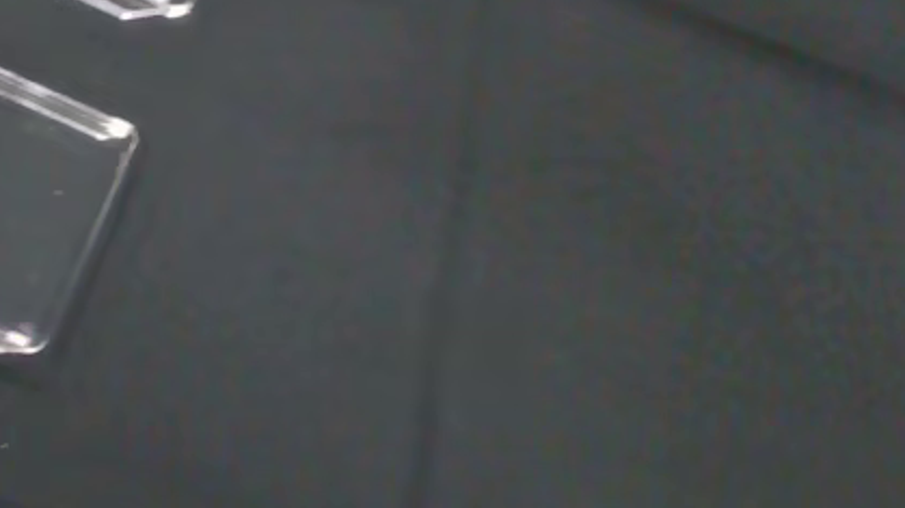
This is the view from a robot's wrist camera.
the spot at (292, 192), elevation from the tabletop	0.000 m
